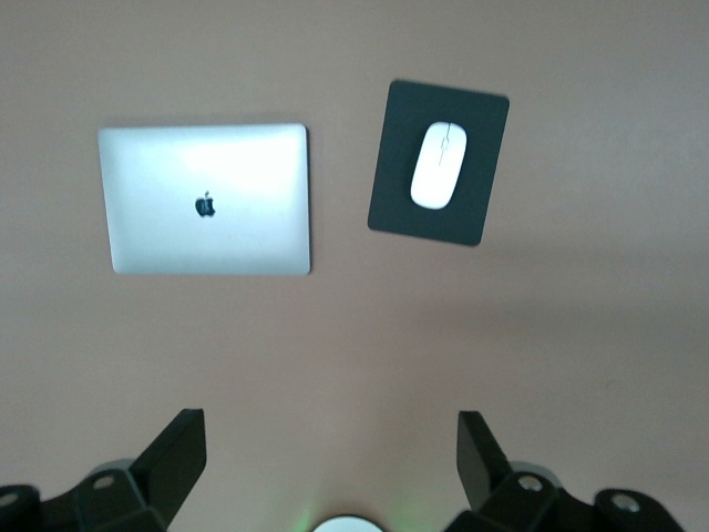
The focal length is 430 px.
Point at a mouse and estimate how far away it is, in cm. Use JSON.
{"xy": [441, 152], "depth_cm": 56.9}
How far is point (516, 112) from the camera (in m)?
0.580
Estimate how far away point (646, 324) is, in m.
0.624
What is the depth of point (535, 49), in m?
0.564
